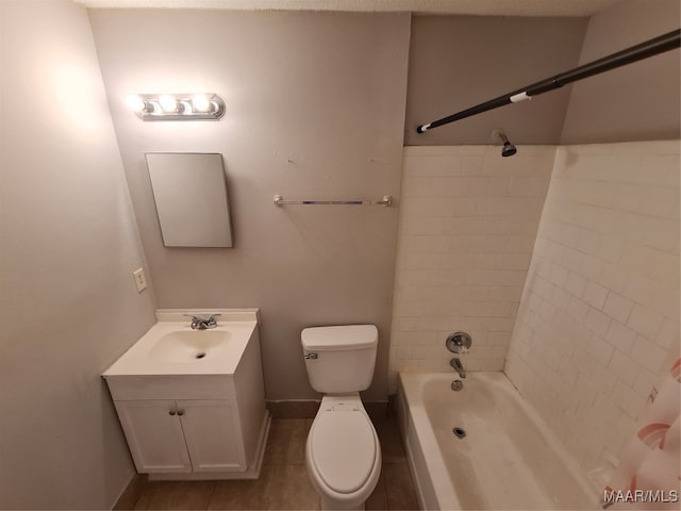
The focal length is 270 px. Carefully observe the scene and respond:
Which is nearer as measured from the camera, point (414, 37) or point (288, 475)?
point (414, 37)

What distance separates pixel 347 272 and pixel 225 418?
943mm

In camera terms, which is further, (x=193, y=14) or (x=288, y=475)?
(x=288, y=475)

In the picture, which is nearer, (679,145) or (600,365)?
(679,145)

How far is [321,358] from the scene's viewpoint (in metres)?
1.51

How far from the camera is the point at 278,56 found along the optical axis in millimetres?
1215

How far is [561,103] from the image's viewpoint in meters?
1.30

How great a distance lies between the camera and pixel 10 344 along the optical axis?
865mm

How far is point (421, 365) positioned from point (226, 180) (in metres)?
1.58

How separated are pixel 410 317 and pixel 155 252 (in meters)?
1.48

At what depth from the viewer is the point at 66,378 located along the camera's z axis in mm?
1054

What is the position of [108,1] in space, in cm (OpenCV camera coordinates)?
(-94, -103, 110)

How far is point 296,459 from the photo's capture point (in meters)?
1.62

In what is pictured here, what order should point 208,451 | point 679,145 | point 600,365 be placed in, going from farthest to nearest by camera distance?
point 208,451 → point 600,365 → point 679,145

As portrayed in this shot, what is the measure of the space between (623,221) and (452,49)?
1009mm

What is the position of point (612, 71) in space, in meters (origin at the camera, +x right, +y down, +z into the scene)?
(1.09, -0.74, 1.09)

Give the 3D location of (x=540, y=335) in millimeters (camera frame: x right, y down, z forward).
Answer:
(1064, 428, 1451)

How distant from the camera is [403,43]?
3.92 ft

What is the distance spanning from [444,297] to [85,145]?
73.5 inches

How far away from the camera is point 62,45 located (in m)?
1.04

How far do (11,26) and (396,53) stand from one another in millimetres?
1348

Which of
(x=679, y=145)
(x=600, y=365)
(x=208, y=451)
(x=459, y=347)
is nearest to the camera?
(x=679, y=145)

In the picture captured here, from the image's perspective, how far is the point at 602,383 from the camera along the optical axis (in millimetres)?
1116
